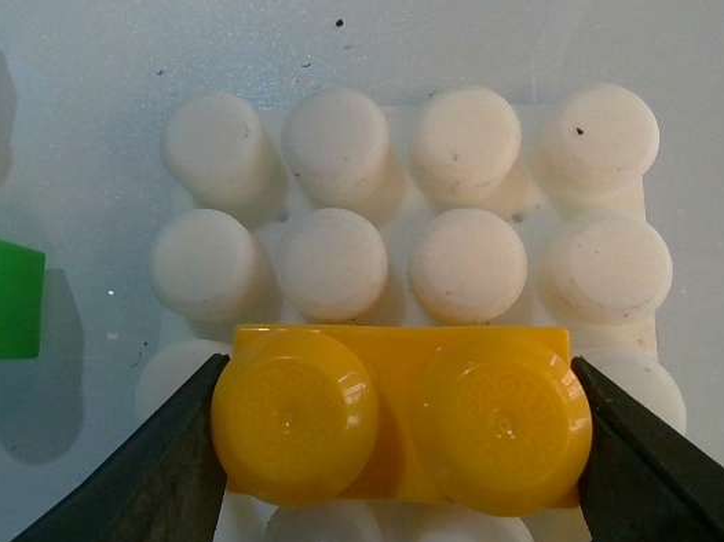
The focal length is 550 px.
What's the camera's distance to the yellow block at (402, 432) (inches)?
3.5 inches
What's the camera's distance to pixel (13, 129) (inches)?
6.4 inches
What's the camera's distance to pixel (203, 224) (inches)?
4.9 inches
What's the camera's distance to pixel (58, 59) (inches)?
6.5 inches
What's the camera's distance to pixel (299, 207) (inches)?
5.3 inches
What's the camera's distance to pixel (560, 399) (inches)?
3.0 inches
